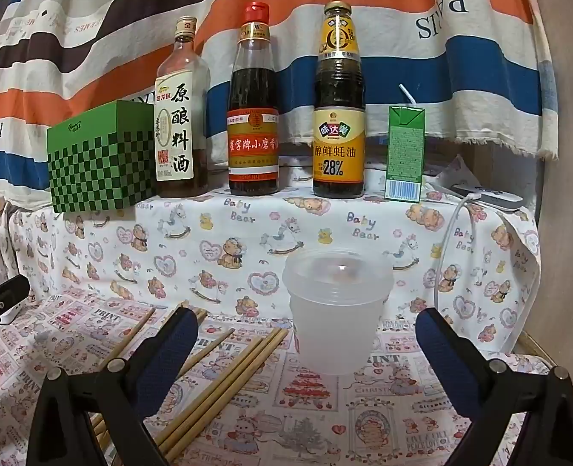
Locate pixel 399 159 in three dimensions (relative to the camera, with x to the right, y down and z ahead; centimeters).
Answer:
(12.3, -8.2, 26.1)

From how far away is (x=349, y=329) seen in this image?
0.197 meters

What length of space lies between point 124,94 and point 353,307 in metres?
0.485

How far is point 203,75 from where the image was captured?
288 millimetres

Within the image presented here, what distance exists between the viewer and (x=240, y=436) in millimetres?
154

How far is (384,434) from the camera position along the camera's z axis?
0.147 meters

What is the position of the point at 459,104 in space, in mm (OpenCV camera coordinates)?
(176, -135, 202)

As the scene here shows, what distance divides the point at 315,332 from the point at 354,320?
36mm

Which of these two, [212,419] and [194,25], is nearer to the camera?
[212,419]

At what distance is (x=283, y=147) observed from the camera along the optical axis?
38.4 cm

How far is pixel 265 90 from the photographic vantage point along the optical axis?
0.907 feet

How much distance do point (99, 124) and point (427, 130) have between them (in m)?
0.424

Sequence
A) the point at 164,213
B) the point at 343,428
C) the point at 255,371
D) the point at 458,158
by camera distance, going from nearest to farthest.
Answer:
the point at 343,428 → the point at 255,371 → the point at 164,213 → the point at 458,158

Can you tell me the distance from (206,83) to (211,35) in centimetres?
7.5

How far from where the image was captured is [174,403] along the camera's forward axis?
0.181m

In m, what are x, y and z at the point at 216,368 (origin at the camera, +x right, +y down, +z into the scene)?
(-0.073, 0.135, 0.232)

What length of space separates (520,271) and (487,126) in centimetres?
22.4

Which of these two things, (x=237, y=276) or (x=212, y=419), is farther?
(x=237, y=276)

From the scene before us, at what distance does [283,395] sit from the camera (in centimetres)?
19.8

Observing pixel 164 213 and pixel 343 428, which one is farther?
pixel 164 213

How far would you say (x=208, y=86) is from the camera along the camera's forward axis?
302mm

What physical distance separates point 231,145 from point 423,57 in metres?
0.283

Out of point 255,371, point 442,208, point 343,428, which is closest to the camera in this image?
point 343,428
